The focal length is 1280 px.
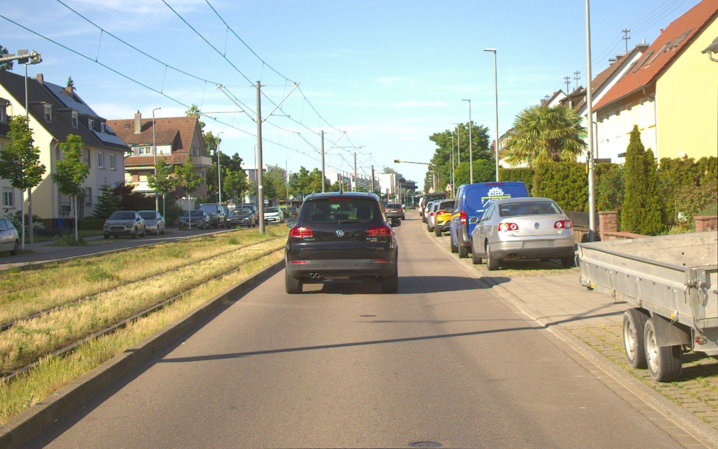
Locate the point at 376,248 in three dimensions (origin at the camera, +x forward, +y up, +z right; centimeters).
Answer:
(1976, -43, 30)

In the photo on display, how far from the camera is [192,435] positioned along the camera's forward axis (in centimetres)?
835

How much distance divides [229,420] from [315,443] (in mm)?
1015

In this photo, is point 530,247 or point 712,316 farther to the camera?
point 530,247

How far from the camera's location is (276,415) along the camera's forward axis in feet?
30.1

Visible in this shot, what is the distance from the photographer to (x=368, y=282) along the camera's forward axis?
803 inches

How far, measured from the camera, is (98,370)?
1105 centimetres

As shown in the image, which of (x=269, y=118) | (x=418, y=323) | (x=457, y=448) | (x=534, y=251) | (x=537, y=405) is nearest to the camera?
(x=457, y=448)

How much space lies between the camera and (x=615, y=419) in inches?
358

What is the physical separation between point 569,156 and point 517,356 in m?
42.8

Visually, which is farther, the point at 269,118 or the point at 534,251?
the point at 269,118

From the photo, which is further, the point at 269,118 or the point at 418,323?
the point at 269,118

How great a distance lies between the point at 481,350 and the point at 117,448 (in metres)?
5.75

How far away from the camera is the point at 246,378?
36.6 feet

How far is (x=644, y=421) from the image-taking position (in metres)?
8.86

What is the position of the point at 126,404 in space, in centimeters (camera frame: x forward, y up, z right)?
(964, -138, -173)

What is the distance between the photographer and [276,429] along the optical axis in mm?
8639

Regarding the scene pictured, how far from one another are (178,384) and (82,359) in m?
1.30

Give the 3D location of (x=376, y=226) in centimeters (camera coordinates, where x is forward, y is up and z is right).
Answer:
(1999, -11, 31)

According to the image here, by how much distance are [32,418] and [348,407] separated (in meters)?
2.39

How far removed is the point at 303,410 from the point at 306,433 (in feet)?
2.83

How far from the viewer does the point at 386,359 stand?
1237cm

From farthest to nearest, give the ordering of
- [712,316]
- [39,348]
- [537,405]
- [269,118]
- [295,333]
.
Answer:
1. [269,118]
2. [295,333]
3. [39,348]
4. [537,405]
5. [712,316]
